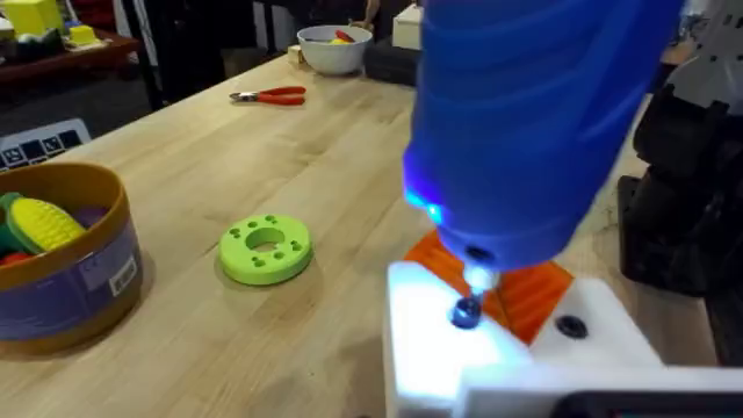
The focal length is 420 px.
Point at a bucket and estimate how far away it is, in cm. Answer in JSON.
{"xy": [58, 279], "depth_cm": 28.9}
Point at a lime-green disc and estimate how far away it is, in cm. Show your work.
Position in the image: (265, 247)
Edge pixels: (218, 249), (312, 249)
Span in pixels = 312 - 218 = 94 px
Actual span ≈ 8.8 cm
Distance from the camera = focal length * actual span / span in pixels = 420 * 8.8 / 94 = 39.3 cm
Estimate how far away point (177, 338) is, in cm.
34.1
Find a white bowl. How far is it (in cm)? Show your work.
Position in the image: (334, 49)
Edge pixels: (301, 50), (363, 50)
Span in pixels = 363 - 301 = 62 px
Actual span ≈ 12.4 cm
Distance from the camera = focal length * actual span / span in pixels = 420 * 12.4 / 62 = 84.0 cm
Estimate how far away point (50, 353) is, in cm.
32.7
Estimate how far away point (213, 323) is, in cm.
35.4
